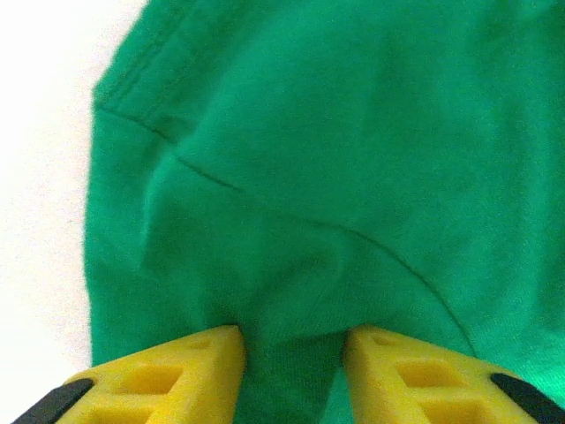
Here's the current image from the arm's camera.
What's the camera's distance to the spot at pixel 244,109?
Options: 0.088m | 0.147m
0.088m
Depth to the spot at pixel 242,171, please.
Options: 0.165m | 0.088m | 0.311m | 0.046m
0.088m
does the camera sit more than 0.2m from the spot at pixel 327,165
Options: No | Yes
No
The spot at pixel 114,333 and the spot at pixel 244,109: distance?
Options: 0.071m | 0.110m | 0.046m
0.071m
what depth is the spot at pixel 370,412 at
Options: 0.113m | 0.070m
0.070m
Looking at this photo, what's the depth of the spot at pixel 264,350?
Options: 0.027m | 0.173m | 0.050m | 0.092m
0.092m
